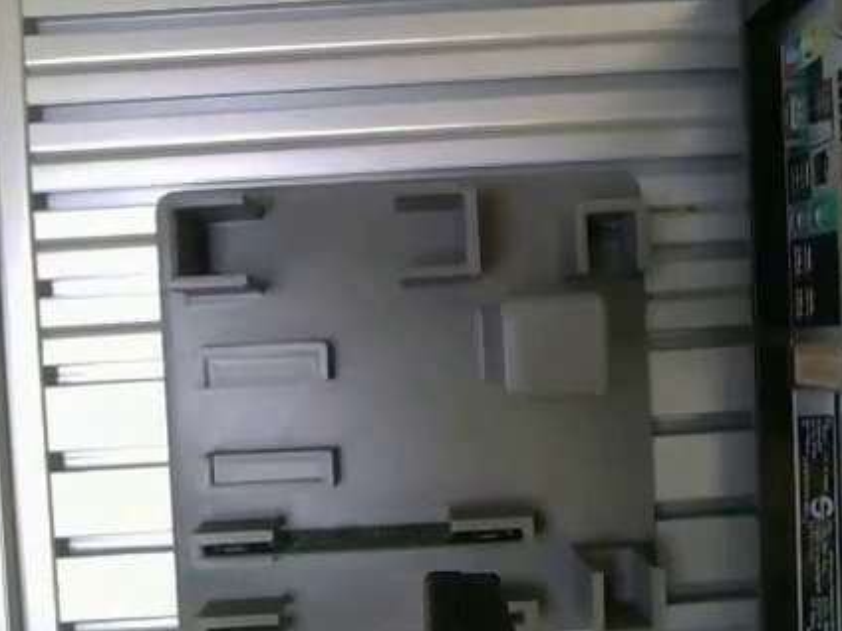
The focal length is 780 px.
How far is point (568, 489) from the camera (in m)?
0.352
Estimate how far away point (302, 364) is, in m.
0.342
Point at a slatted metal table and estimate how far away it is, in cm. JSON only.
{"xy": [366, 50], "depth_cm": 35.7}
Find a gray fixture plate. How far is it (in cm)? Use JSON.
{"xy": [406, 427], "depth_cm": 34.9}
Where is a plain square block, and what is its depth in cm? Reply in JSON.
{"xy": [555, 344], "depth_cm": 21.2}
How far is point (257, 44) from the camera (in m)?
0.357
